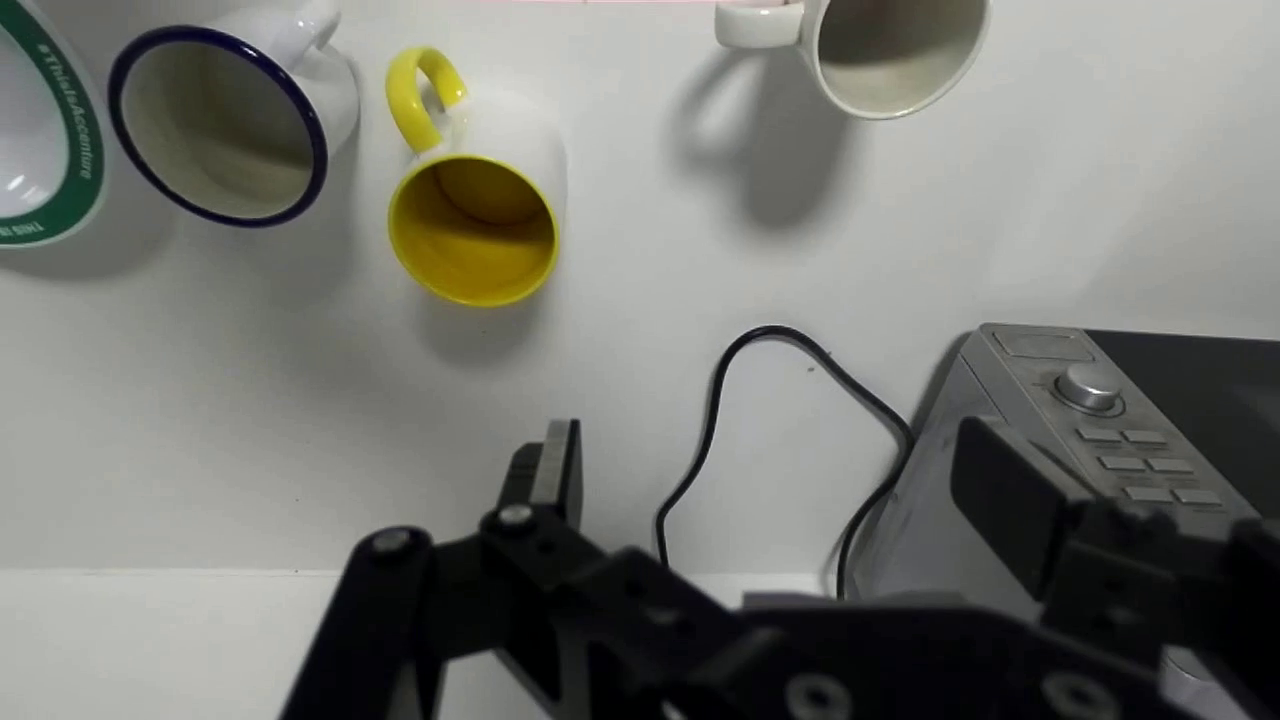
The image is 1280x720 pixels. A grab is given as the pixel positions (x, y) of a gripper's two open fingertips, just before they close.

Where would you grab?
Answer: [[392, 170], [572, 196]]

